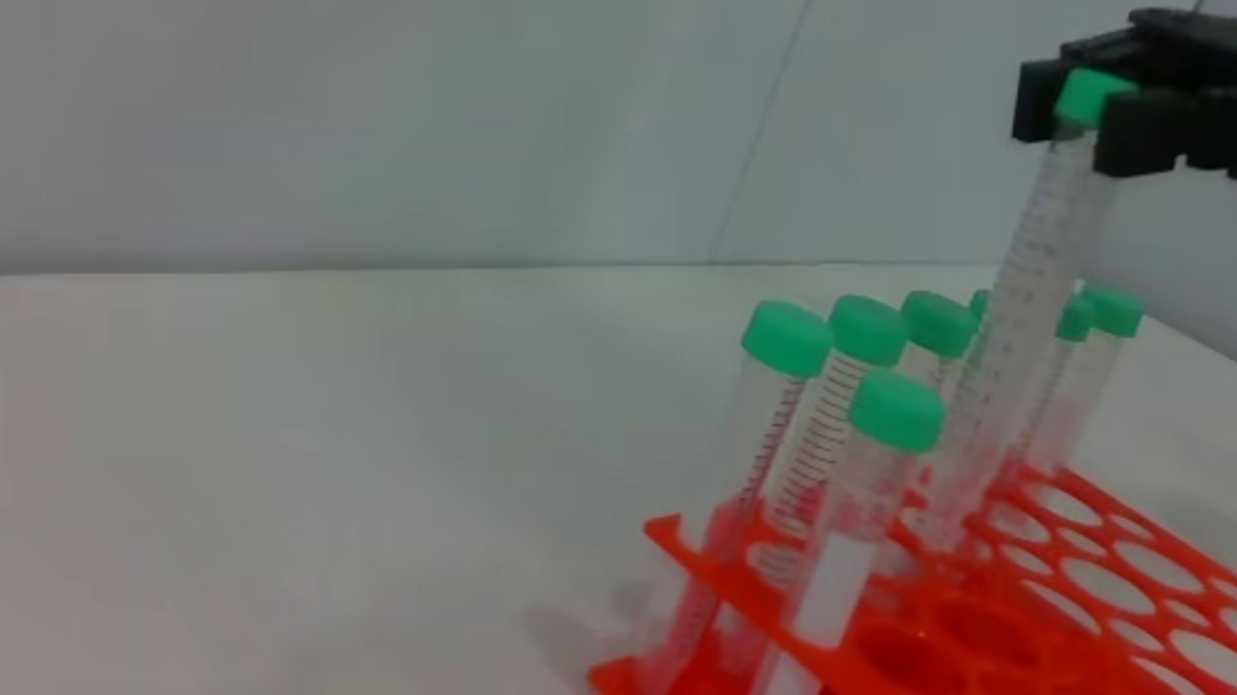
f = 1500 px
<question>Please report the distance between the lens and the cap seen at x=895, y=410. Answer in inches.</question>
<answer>Around 13.4 in.</answer>
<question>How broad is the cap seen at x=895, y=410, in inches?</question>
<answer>Around 0.8 in.</answer>
